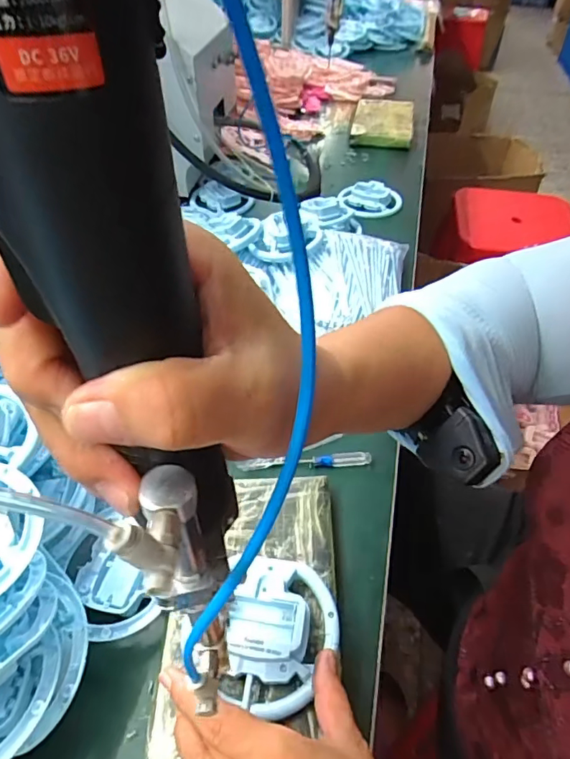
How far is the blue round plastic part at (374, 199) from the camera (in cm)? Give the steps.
Endpoints: (340, 203), (401, 196)
Actual size ≈ 10.1 cm
Size in the image = sqrt((401 - 340)^2 + (203 - 196)^2) = 61 px
Focal length ≈ 500 px
Distance from the camera = focal length * actual size / size in the image = 500 * 10.1 / 61 = 82.8 cm
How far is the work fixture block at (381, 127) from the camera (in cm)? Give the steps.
Endpoints: (350, 126), (413, 126)
Actual size ≈ 13.0 cm
Size in the image = 413 - 350 = 63 px
Distance from the camera = focal length * actual size / size in the image = 500 * 13.0 / 63 = 103.2 cm
